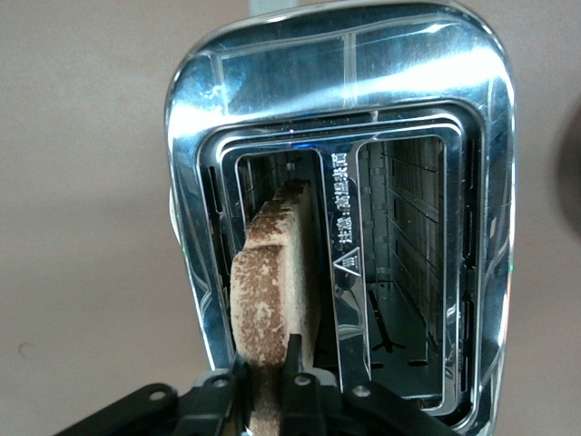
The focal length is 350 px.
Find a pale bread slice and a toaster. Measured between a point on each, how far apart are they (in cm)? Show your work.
Pale bread slice: pixel (273, 279), depth ~ 13.0 cm
Toaster: pixel (378, 102), depth ~ 14.1 cm
Offset in the image plane ~ 8.1 cm
Depth offset = 14.1 - 13.0 = 1.1 cm
Total distance = sqrt(offset in the image plane**2 + depth offset**2) = sqrt(8.1**2 + 1.1**2) = 8.2 cm
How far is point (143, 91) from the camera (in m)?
0.321
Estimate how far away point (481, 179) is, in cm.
15.0
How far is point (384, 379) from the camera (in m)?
0.197
